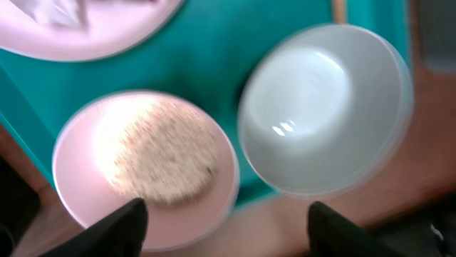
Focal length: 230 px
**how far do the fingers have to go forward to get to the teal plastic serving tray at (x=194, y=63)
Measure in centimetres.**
11.1 cm or so.

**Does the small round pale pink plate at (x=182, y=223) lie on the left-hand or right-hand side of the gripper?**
From what I can see, left.

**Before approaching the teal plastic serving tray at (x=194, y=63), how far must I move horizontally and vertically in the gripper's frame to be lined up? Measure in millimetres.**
The gripper should go 26 mm left and 39 mm up.

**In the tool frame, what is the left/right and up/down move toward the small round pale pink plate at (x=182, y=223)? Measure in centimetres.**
You'd move 3.6 cm left and 7.7 cm down.

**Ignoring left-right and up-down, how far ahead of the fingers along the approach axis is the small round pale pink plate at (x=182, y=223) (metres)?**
0.062 m.

